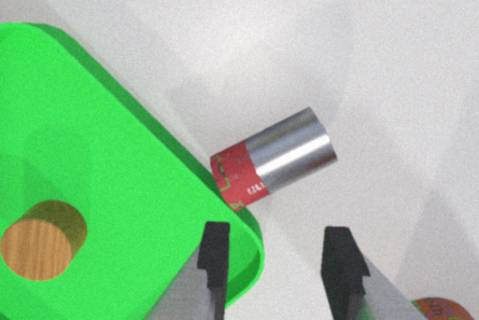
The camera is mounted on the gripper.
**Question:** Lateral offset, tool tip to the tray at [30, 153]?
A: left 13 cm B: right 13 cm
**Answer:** A

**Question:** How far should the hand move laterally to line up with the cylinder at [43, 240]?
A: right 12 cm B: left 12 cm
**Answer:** B

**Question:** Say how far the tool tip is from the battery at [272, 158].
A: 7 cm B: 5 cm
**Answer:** A

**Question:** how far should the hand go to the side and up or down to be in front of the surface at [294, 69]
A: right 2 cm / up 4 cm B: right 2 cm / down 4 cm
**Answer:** A

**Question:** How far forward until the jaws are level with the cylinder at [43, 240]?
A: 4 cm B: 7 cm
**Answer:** B

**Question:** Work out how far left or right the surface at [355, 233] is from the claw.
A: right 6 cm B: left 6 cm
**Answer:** A

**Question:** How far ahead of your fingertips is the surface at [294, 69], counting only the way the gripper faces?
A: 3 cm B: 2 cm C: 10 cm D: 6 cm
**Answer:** C

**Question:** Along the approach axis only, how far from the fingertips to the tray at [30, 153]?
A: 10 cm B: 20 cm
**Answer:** A

